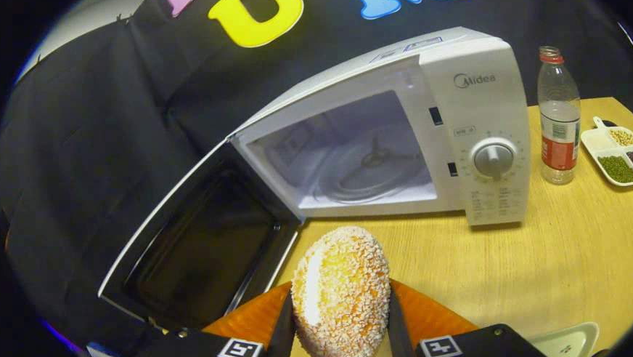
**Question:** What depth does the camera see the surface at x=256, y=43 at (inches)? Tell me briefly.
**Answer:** Close to 23.3 inches.

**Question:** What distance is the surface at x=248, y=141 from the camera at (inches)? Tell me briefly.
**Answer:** Roughly 13.7 inches.

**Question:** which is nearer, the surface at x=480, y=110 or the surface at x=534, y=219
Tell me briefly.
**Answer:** The surface at x=480, y=110 is closer to the camera.

